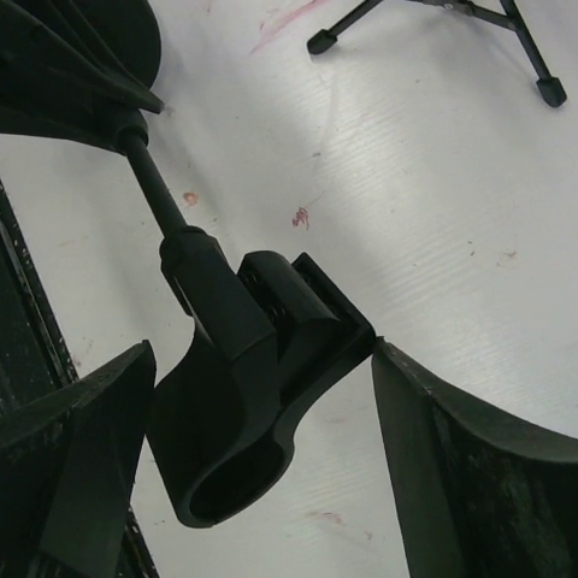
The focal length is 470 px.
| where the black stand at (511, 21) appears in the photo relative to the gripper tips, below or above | above |
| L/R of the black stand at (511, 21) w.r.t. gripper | right |
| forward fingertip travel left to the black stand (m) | 0.231 |
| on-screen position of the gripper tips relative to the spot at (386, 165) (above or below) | below |
